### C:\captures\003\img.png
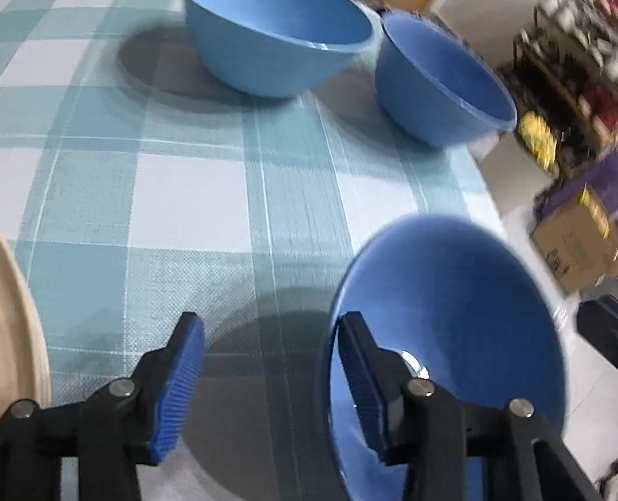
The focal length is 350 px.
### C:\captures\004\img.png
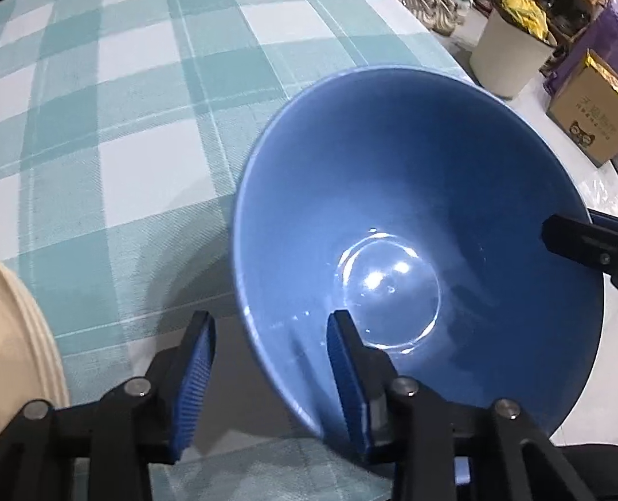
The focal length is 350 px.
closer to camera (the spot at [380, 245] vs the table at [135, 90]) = spot at [380, 245]
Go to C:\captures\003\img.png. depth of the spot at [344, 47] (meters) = 0.215
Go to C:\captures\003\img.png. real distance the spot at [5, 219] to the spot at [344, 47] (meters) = 0.254
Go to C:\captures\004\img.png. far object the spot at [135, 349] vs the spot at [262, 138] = spot at [135, 349]
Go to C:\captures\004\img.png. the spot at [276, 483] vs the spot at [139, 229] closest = spot at [276, 483]
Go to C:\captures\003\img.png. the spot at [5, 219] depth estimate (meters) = 0.157
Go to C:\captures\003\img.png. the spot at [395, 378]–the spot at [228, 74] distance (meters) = 0.237
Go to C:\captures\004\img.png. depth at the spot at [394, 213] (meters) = 0.193
